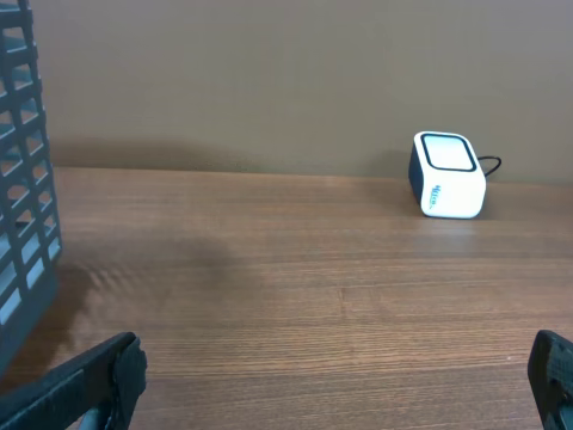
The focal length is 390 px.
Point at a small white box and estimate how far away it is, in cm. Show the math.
Position in the image: (447, 178)
Edge pixels: (408, 174), (484, 174)
Apparent size = 484 - 408 = 76 px
Physical size ~ 10.6 cm
Depth = focal length * physical size / apparent size = 390 * 10.6 / 76 = 54.4 cm
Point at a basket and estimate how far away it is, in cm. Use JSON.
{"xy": [6, 213], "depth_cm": 24.7}
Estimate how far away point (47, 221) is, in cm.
32.5
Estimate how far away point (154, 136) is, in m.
0.590
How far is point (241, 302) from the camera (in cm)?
36.2
